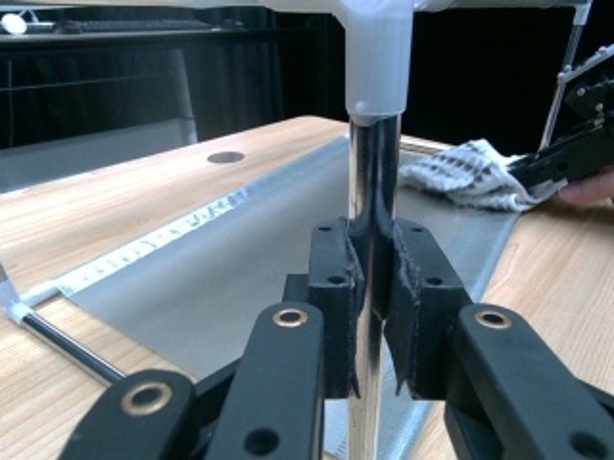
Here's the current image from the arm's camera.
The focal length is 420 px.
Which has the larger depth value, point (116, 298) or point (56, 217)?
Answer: Point (56, 217).
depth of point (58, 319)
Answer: 11.2 inches.
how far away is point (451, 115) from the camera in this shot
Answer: 41.5 inches.
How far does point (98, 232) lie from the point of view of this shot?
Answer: 15.3 inches.
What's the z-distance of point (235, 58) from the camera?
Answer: 82.7 inches.
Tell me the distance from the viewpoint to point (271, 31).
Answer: 55.1 inches.
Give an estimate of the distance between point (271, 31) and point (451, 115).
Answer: 27.8 inches.
